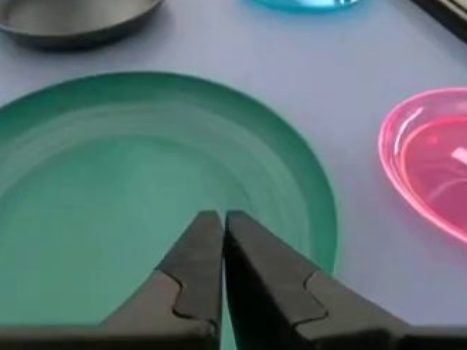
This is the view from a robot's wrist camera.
Query: If you cut the photo in half but wanted to keep the part of the green plate at (51, 206), which half would you keep, left or right?
Result: left
Query: Is the pixel column number of the green plate at (51, 206) higher than that of the image's centre column?
Result: no
